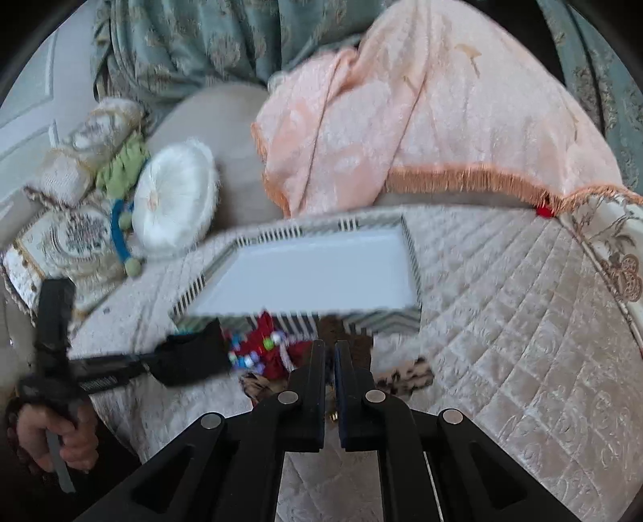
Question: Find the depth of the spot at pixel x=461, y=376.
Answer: 17.7 centimetres

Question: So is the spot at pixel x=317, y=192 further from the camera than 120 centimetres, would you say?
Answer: No

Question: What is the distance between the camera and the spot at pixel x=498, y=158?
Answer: 35.8 centimetres

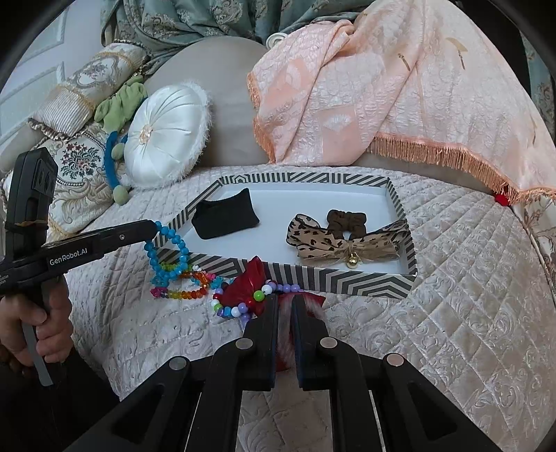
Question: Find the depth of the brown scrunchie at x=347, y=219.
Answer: 26.0 centimetres

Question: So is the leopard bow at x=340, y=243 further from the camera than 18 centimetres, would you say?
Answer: Yes

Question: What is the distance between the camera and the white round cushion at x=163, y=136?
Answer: 49.3 centimetres

